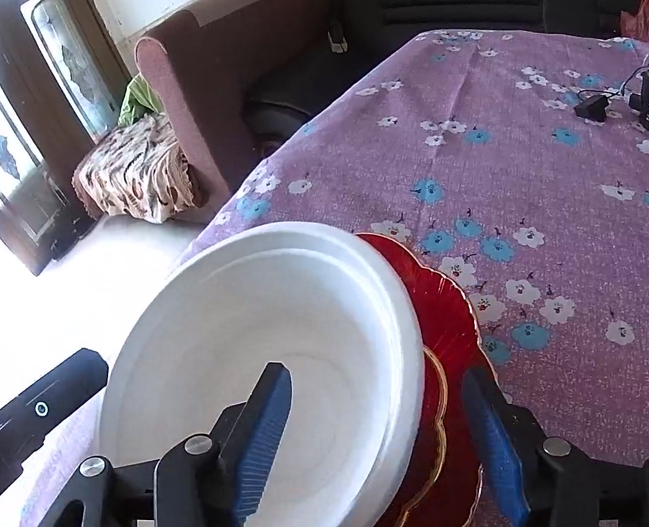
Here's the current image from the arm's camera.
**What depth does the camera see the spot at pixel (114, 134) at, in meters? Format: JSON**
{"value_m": 2.226}

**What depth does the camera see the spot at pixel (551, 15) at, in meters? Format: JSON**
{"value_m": 0.904}

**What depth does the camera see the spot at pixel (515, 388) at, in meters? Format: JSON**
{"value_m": 0.166}

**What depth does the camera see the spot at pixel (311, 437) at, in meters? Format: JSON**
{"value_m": 0.155}

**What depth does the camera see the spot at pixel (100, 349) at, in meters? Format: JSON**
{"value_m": 1.503}

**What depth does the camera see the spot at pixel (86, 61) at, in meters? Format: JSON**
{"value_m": 2.298}

